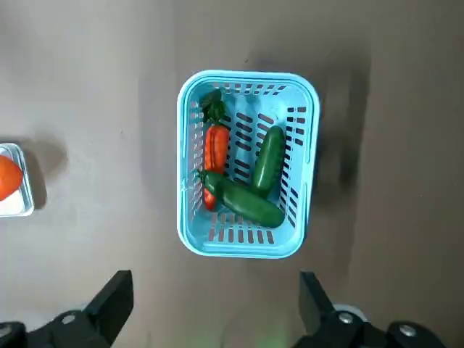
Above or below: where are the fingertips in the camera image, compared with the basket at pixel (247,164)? The fingertips appear below the basket at pixel (247,164) in the camera image.
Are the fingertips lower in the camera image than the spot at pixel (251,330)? No.
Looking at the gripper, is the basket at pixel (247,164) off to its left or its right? My answer: right.
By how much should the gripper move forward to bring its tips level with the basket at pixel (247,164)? 0.412 m ahead.
